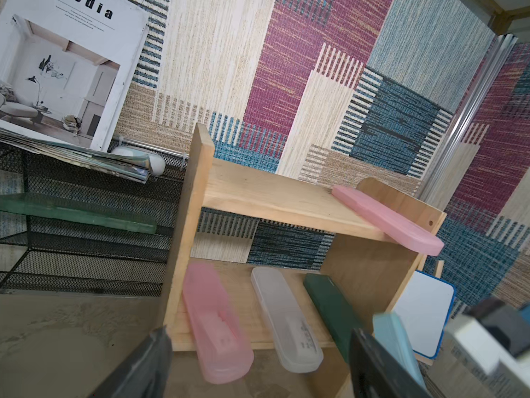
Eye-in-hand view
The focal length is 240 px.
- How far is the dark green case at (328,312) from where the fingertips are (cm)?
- 42.1 centimetres.
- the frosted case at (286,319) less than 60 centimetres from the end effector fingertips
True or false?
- True.
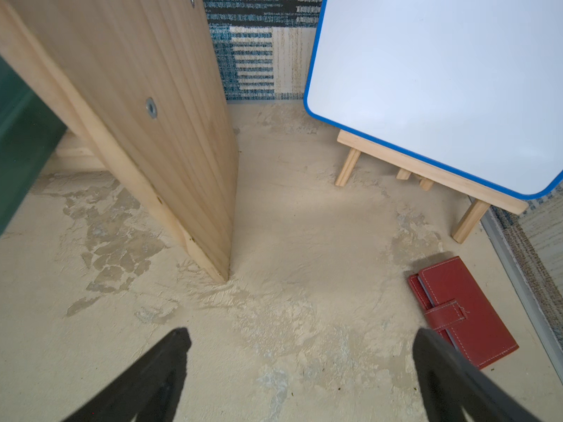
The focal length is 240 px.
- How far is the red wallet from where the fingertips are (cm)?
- 26.7 centimetres.
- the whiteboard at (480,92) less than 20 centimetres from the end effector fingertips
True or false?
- False.
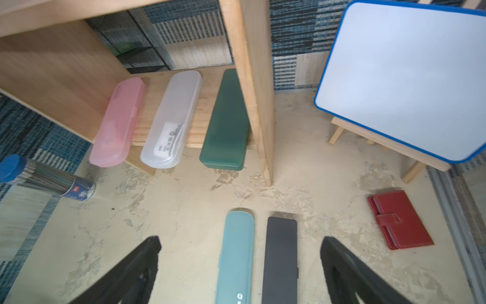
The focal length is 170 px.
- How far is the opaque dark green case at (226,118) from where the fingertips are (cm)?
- 23.5 centimetres.
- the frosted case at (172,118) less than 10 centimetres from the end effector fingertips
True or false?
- False.
